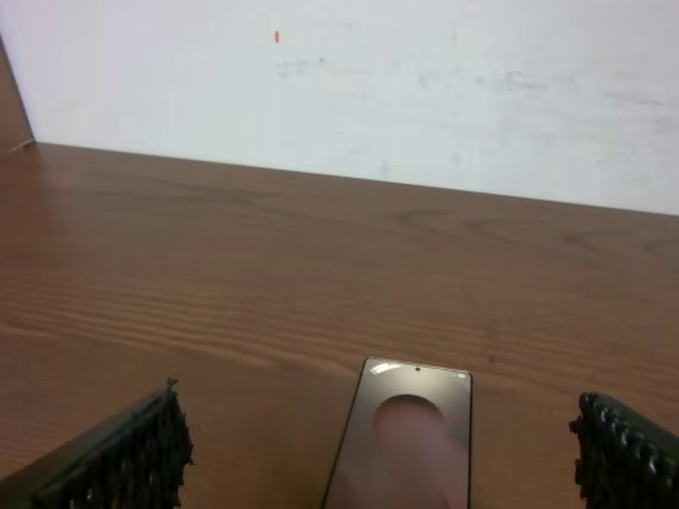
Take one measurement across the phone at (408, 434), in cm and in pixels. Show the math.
Physical span: about 7.8 cm
Edge pixels: (344, 433), (470, 435)
Span in the image = sqrt((470 - 344)^2 + (435 - 433)^2) = 126 px
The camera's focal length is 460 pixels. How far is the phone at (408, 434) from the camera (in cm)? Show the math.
Depth = focal length * physical span / span in the image = 460 * 7.8 / 126 = 28.5 cm
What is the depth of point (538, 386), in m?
0.33
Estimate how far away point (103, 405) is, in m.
0.28
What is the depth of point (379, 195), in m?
0.58
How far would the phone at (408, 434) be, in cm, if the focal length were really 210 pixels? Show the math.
Depth = focal length * physical span / span in the image = 210 * 7.8 / 126 = 13.0 cm
